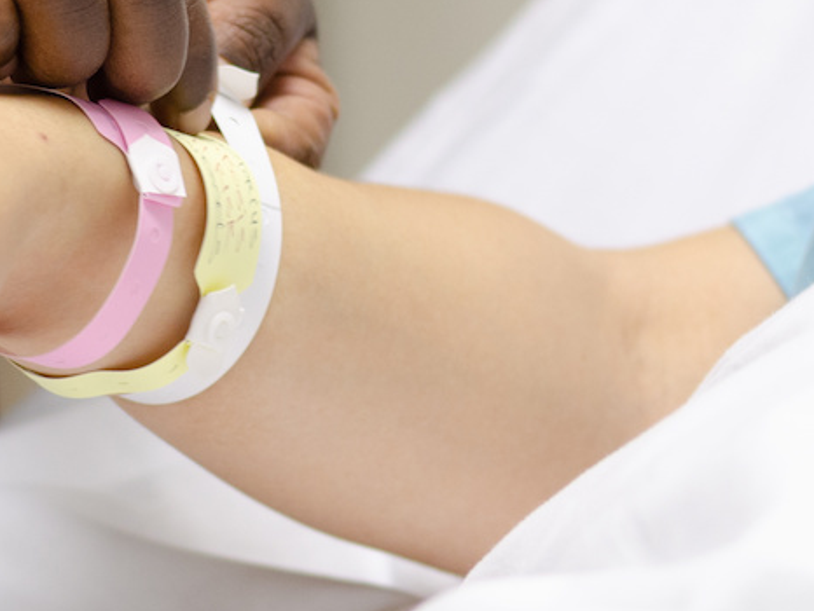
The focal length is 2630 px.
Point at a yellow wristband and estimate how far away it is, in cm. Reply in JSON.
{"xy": [210, 267], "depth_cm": 56.6}
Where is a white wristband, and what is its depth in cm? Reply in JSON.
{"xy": [248, 301], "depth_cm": 57.9}
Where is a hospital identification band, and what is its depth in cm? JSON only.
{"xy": [217, 260], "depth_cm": 56.6}
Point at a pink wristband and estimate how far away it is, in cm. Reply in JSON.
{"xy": [144, 241], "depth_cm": 54.4}
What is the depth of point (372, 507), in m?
0.633
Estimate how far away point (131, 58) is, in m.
0.538
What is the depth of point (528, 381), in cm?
64.2
